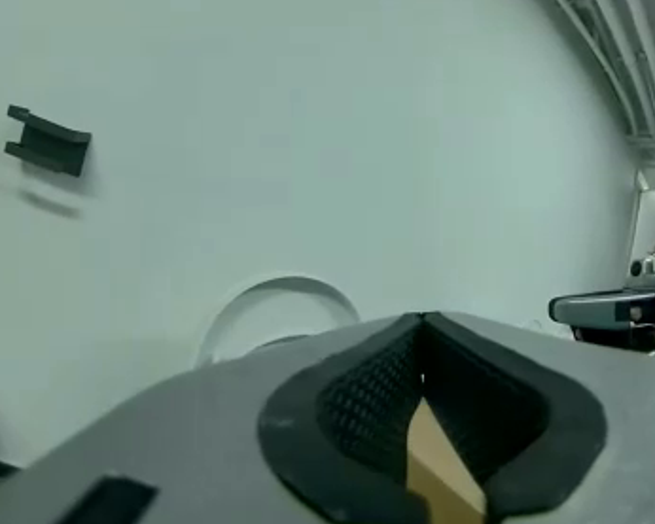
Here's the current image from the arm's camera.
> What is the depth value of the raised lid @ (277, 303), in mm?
Somewhere near 573 millimeters.
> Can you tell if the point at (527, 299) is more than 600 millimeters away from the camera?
Yes
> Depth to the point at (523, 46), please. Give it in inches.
Estimated at 34.2 inches.
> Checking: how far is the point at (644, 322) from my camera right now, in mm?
Roughly 170 millimeters from the viewpoint.
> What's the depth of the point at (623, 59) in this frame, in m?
Somewhere near 0.873 meters.
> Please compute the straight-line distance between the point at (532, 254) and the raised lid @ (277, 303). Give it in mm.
~1393 millimeters
